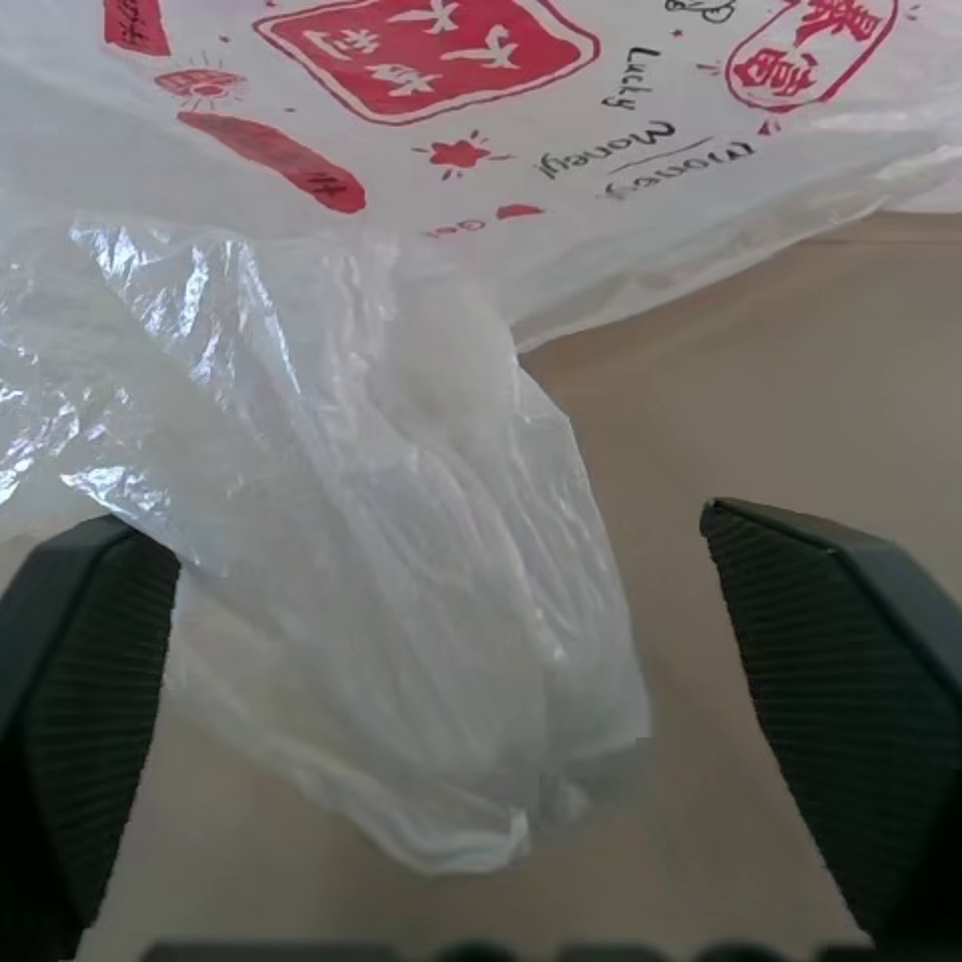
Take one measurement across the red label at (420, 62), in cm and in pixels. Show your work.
Actual size ≈ 8.5 cm
Edge pixels: (297, 62), (592, 62)
Size in pixels = 592 − 297 = 295 px
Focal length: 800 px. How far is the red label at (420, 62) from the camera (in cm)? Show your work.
Distance from the camera = focal length × actual size / size in pixels = 800 × 8.5 / 295 = 23.1 cm
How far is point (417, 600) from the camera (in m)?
0.09
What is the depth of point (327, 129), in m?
0.21
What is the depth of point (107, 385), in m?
0.11
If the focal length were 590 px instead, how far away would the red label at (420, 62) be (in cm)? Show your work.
Distance from the camera = focal length × actual size / size in pixels = 590 × 8.5 / 295 = 17.0 cm
